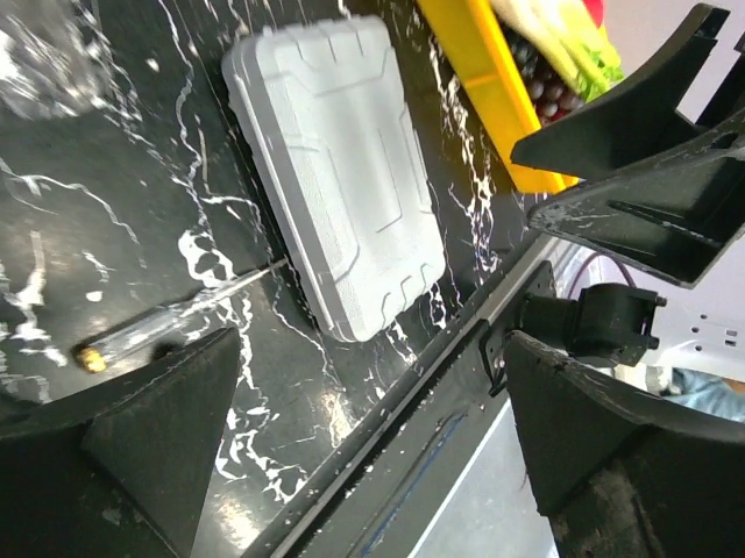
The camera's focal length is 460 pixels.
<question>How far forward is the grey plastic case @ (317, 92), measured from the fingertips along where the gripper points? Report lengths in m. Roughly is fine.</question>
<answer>0.17</answer>
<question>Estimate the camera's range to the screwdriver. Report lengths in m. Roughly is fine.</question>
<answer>0.25</answer>
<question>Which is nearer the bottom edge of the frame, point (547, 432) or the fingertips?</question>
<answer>point (547, 432)</answer>
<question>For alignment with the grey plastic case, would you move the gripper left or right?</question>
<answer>left</answer>
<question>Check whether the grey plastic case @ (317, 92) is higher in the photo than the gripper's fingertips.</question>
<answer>yes</answer>
